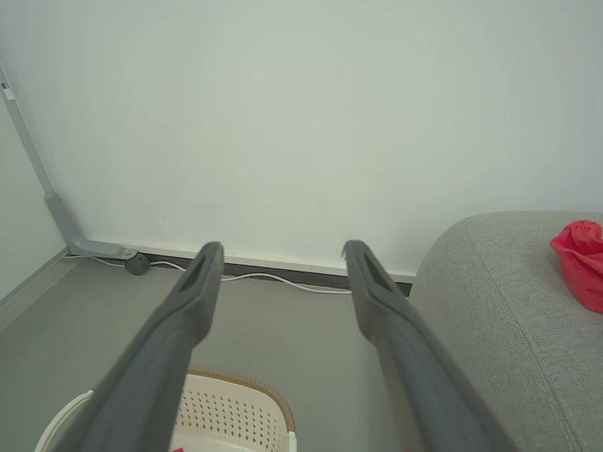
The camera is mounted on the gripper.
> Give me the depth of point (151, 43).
487 mm
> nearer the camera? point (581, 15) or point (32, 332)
Point (581, 15)
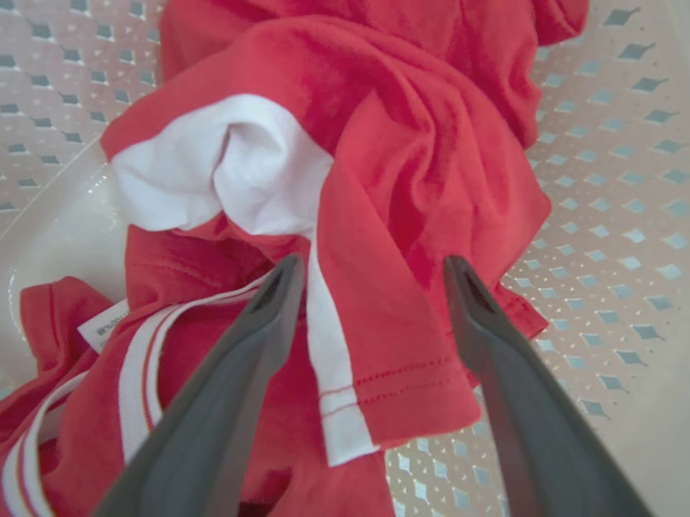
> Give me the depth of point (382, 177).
90 mm
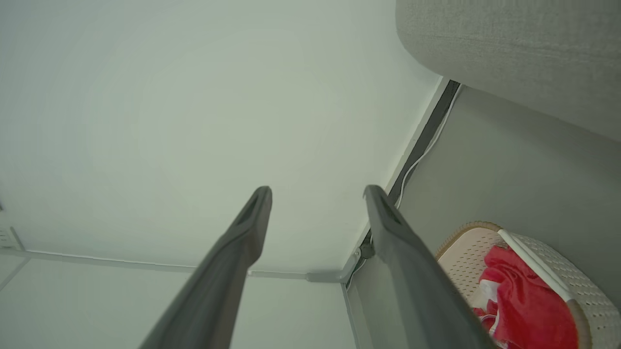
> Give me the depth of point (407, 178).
713 mm
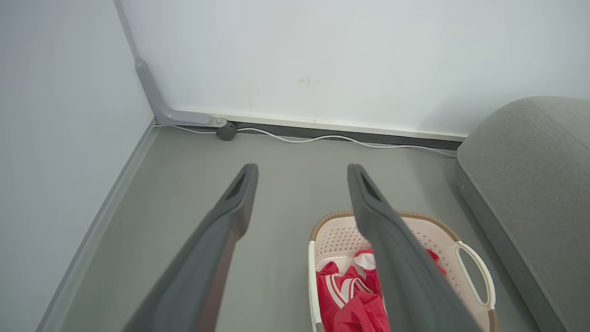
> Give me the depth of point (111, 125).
412 mm
